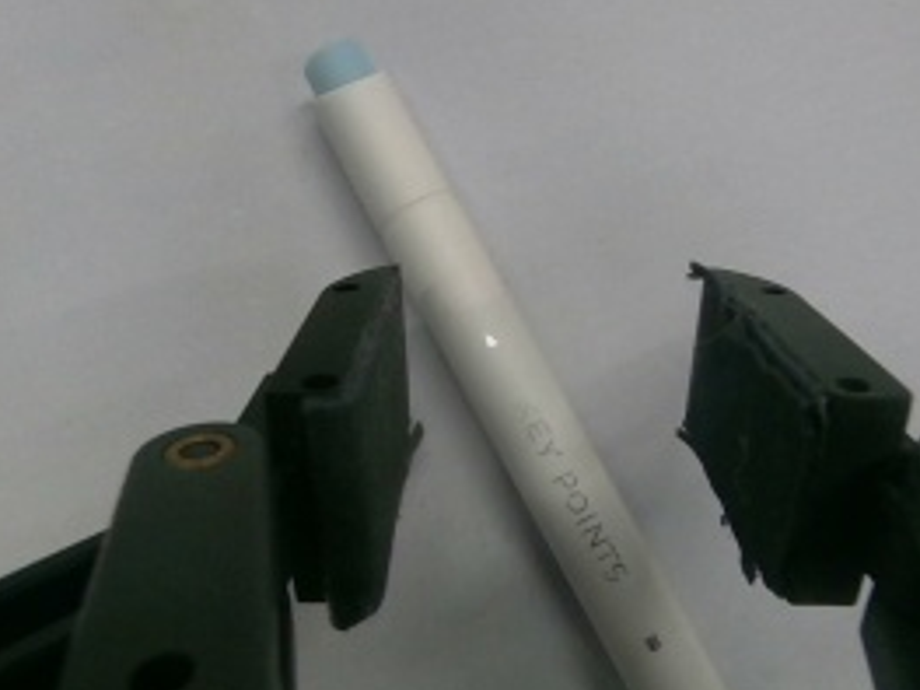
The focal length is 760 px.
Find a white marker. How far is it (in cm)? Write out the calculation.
Location: (547, 464)
Opposite edges: (506, 465), (579, 424)
Span in pixels = √((579 - 506)² + (465 - 424)²) = 84 px
Real span ≈ 1.2 cm
Distance from the camera = focal length × real span / span in pixels = 760 × 1.2 / 84 = 10.9 cm
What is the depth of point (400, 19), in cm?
12.3
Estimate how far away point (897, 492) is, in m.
0.074
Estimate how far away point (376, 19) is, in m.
0.122
